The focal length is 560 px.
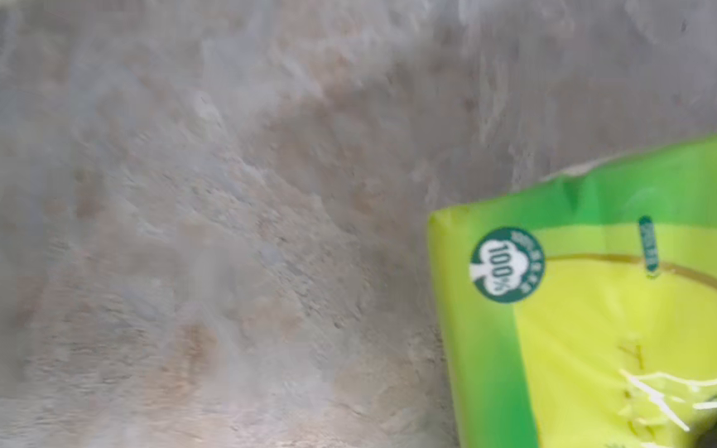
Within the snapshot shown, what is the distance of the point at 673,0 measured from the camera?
0.24 metres

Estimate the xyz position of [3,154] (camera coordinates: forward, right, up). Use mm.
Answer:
(185, -119, 21)

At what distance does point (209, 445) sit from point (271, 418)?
0.075ft

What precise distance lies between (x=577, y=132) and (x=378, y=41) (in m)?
0.08

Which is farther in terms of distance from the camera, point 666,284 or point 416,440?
point 416,440

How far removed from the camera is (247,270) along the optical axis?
0.633 feet

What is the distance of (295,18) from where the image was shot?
8.39 inches

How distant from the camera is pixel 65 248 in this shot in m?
0.18

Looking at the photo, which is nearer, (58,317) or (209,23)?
(58,317)

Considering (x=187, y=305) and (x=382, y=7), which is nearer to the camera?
(x=187, y=305)

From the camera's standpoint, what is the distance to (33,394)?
0.17 meters

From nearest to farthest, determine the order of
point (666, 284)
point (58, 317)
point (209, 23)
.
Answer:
point (666, 284)
point (58, 317)
point (209, 23)

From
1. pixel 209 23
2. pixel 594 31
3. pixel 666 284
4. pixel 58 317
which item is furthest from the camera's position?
pixel 594 31

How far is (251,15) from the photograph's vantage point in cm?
21.0

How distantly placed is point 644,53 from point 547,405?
155 mm

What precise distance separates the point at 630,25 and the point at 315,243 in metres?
0.14

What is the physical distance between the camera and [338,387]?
19.1 cm

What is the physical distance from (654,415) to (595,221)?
0.05 meters

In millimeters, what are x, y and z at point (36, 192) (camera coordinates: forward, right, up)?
(184, -108, 9)

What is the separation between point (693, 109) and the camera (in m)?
0.24

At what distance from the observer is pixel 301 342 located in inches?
7.54

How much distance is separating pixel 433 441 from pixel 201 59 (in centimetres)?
15.1

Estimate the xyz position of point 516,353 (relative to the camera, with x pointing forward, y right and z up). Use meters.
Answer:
(0.140, 0.039, -0.031)
